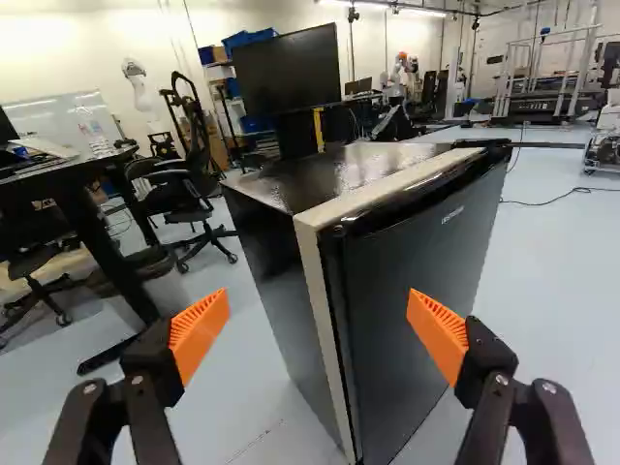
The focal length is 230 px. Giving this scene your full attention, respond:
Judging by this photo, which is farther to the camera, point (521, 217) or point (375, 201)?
point (521, 217)

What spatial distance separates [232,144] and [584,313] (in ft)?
17.39

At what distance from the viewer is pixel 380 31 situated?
6432mm

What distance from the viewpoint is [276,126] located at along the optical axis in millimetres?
3854

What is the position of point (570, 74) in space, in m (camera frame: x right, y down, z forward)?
(4.961, -3.346, 4.315)

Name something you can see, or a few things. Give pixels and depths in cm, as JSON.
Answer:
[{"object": "office chair", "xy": [185, 189], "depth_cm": 142.7}, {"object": "pale upright strip", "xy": [322, 321], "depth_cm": 36.0}, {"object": "large screen", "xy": [289, 71], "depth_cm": 283.7}]

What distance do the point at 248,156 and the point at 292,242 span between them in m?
4.91

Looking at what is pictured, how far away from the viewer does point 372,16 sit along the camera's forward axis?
6138 millimetres

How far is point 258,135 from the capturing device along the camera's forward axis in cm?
467.8

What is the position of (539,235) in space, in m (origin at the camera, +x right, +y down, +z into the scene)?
(1.493, -0.047, 1.547)

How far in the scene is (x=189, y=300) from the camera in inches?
52.41

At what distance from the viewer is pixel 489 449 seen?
7.7 cm

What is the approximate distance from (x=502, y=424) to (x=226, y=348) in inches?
45.65

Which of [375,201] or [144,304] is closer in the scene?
[375,201]

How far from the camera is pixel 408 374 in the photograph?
0.49 meters

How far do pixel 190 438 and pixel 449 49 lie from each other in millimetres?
10814

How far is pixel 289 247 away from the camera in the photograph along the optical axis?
13.44 inches

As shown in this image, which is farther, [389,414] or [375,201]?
[389,414]
